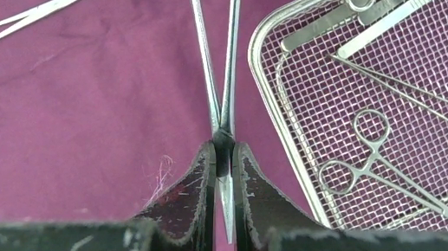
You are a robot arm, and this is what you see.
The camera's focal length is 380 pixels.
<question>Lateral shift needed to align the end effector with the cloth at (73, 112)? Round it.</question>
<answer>Best guess: 11 centimeters to the left.</answer>
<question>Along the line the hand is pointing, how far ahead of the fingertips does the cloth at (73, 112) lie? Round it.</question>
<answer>8 centimeters along the approach axis.</answer>
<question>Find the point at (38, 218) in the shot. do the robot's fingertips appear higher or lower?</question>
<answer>The robot's fingertips are higher in the shot.</answer>
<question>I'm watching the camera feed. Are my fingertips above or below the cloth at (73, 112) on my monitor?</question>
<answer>The fingertips appear below the cloth at (73, 112) in the image.</answer>
